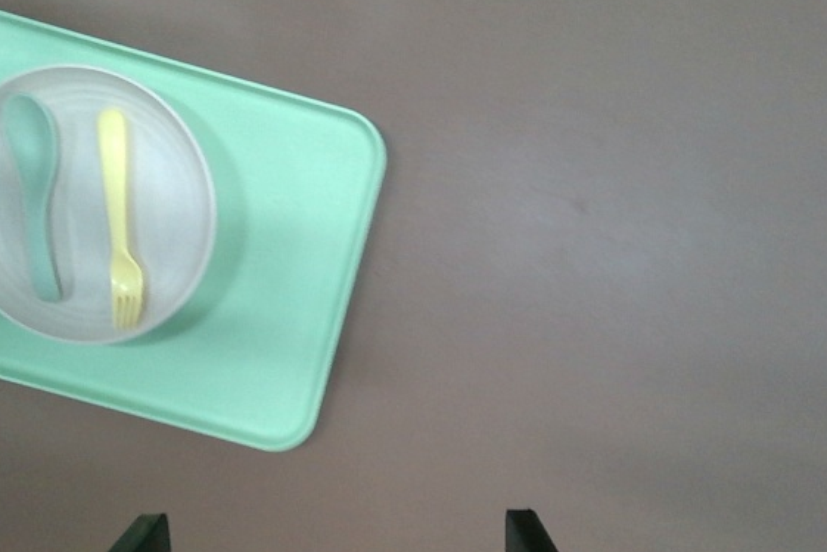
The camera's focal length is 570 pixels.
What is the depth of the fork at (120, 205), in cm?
41.7
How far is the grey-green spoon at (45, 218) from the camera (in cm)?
40.2
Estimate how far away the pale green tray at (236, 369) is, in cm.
43.8
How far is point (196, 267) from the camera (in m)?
0.43
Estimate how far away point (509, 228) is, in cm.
42.7
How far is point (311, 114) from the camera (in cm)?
41.4
